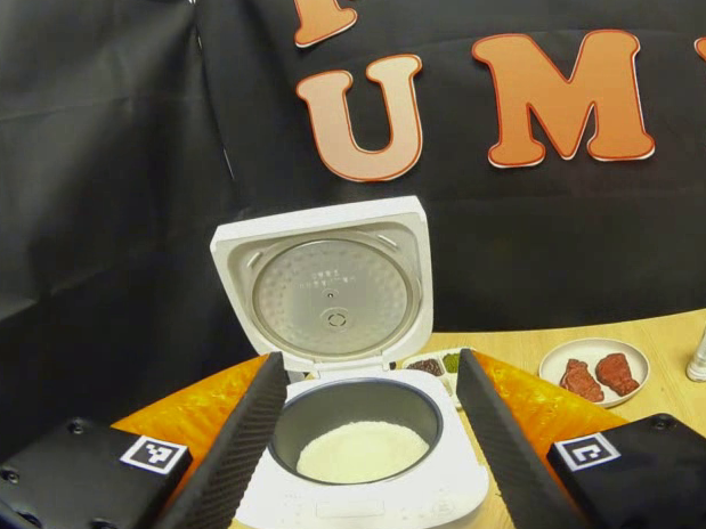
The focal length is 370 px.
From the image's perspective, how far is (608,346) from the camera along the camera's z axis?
21.73 inches

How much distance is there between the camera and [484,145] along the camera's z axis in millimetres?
671

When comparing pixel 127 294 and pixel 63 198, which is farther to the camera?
pixel 127 294

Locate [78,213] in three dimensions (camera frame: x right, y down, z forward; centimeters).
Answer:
(-55.6, -8.7, 57.7)

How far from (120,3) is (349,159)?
2.715ft

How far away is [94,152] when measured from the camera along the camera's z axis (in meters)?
0.600

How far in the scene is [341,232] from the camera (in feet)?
1.204

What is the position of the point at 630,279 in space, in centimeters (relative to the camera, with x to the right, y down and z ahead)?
(59.9, 6.8, 62.9)

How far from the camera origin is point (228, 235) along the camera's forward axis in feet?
1.237

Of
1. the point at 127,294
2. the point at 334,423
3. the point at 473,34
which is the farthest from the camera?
the point at 127,294

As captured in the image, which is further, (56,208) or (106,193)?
(106,193)

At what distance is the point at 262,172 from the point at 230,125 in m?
0.197

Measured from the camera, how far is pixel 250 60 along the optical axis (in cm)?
83.7

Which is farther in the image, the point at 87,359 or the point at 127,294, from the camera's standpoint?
the point at 127,294

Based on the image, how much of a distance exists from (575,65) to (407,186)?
0.477 m

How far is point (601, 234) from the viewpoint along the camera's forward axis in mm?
630

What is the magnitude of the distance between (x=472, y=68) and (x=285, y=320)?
0.636 m

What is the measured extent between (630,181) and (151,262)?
3.498ft

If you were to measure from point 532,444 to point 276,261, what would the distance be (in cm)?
34.5

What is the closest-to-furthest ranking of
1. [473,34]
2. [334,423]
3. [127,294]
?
[334,423] → [473,34] → [127,294]

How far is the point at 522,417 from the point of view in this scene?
0.095 metres

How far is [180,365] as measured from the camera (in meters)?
0.835

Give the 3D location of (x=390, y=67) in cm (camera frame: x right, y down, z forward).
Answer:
(8.0, -47.6, 67.1)
